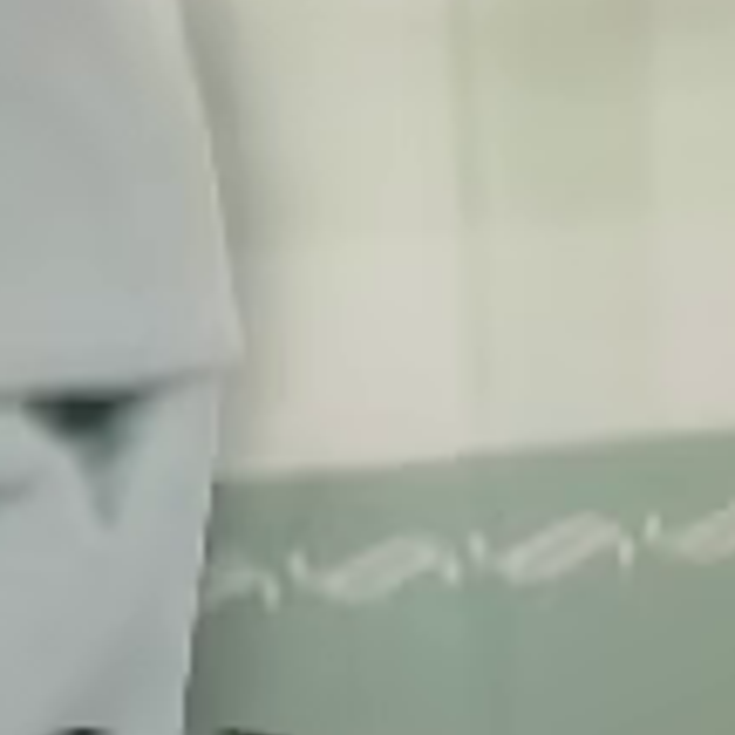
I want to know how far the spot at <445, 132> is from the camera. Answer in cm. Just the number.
30.7
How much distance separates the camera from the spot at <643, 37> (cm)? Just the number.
31.6
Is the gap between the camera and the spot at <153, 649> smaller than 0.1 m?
no
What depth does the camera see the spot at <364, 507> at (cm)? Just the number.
30.2
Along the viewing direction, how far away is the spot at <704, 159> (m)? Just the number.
0.320
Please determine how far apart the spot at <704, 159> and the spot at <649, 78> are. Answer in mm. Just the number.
18
